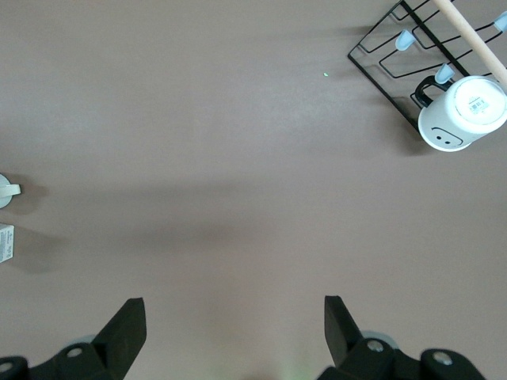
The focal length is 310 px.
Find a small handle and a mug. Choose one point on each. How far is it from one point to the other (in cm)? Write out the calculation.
Small handle: pixel (428, 81), depth ≈ 47.0 cm
Mug: pixel (469, 111), depth ≈ 43.3 cm
Difference across the image ≈ 6.7 cm
Depth difference = 47.0 − 43.3 = 3.7 cm
Straight-line distance = √(difference across the image² + depth difference²) = √(6.7² + 3.7²) = 7.7 cm
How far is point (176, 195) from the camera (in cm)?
61.9
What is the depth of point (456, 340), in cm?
66.9
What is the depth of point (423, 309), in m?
0.66
